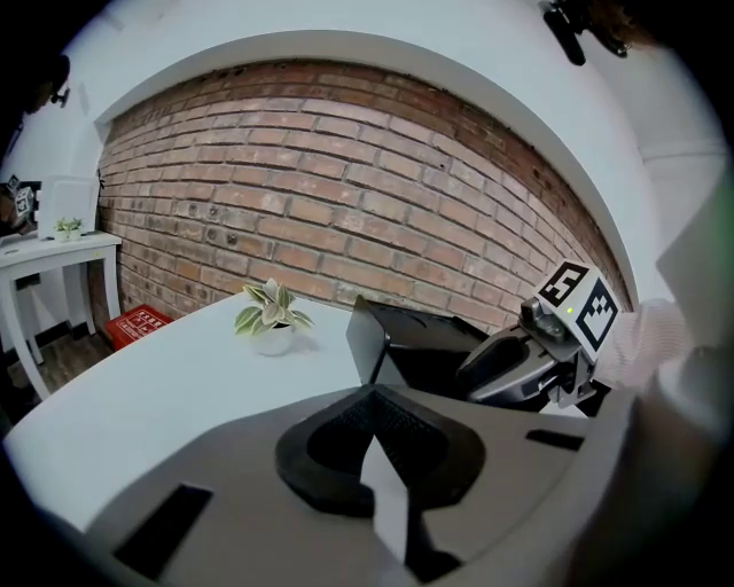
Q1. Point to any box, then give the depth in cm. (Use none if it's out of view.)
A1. (x=419, y=345), 20 centimeters

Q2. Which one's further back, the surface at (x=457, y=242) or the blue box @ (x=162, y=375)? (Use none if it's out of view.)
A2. none

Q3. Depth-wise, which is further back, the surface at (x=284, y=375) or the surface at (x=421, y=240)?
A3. surface at (x=421, y=240)

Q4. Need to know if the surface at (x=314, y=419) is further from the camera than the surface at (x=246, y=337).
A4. No

